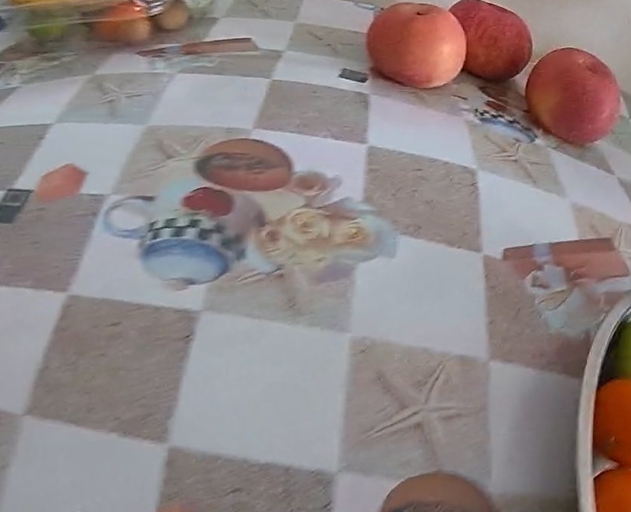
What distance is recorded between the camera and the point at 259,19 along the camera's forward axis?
383mm

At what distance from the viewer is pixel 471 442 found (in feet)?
0.57

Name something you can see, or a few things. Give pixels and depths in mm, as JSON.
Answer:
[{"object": "checkered tablecloth", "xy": [214, 350], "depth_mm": 186}]

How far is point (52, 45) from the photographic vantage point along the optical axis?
34.8 centimetres

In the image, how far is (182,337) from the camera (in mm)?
188

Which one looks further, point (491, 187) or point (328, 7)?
point (328, 7)

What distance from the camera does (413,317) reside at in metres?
0.21

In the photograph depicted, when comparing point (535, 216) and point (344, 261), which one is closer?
point (344, 261)

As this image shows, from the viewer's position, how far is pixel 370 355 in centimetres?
19.4

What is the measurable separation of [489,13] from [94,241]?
0.33 m

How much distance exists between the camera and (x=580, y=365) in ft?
0.68

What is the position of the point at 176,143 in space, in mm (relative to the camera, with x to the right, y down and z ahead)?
(-78, -68, 257)

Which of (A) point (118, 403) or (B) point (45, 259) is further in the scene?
(B) point (45, 259)

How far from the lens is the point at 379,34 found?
0.31 metres

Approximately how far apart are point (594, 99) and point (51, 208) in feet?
1.18

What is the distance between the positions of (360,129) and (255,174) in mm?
74

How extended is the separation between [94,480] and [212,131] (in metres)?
0.20

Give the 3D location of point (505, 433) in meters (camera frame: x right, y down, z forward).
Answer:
(0.084, 0.073, 0.179)
